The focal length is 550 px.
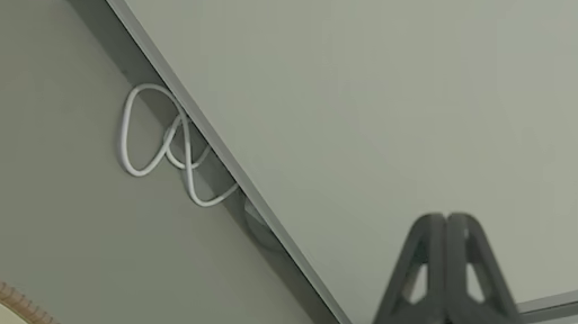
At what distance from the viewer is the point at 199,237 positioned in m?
0.840

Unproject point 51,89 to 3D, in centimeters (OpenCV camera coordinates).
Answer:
(-26.1, -8.2, 73.8)

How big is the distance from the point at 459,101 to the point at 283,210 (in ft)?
1.035

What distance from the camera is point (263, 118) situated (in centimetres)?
77.4

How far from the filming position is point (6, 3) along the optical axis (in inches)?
28.70

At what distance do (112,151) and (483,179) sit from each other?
476 mm

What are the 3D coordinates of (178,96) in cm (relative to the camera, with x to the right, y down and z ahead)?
(-13.5, -8.5, 79.4)

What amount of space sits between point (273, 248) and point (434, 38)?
47.6 cm

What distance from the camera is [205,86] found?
0.773 m

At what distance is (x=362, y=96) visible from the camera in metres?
0.714

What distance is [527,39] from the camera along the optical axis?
2.001ft

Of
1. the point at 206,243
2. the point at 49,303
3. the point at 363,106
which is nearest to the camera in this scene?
the point at 49,303

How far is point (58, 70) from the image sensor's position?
75.6cm

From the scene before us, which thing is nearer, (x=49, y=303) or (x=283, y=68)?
(x=49, y=303)

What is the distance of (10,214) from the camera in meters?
0.642

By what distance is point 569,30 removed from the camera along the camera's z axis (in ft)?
1.931

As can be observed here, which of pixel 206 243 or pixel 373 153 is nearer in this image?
pixel 373 153

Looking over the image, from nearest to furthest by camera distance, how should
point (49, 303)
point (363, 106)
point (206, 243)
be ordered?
point (49, 303)
point (363, 106)
point (206, 243)

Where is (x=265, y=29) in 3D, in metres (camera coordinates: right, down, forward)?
(-0.023, -0.160, 0.707)

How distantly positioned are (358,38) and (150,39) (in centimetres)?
26.0

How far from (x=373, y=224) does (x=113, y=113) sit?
0.370 m

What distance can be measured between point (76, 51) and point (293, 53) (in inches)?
10.69
